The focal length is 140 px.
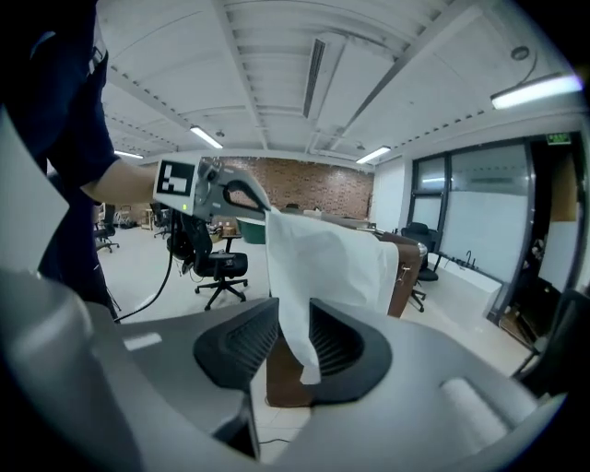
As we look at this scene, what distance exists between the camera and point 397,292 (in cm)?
29.3

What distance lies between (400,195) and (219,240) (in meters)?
4.70

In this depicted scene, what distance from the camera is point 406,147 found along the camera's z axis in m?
2.49

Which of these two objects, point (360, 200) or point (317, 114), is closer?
point (317, 114)

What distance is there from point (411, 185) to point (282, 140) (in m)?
3.50

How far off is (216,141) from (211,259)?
2998 mm

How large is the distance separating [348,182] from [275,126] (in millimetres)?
2621

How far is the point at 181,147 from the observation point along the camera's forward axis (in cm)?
322.0

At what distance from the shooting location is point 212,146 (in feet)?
11.29

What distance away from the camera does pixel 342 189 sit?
404.1 cm

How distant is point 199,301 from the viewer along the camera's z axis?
4.215 feet

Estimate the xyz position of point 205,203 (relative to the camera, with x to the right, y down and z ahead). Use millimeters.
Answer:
(-152, -47, 207)

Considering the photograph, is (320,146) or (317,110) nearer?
(317,110)

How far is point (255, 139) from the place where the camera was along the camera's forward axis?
10.918 ft

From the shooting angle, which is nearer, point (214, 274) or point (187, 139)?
point (214, 274)

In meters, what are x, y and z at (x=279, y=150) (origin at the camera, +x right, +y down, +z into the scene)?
(-0.470, -2.363, 3.727)

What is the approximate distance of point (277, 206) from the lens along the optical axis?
4.03 m

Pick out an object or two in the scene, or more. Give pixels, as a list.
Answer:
- cloth (323, 264)
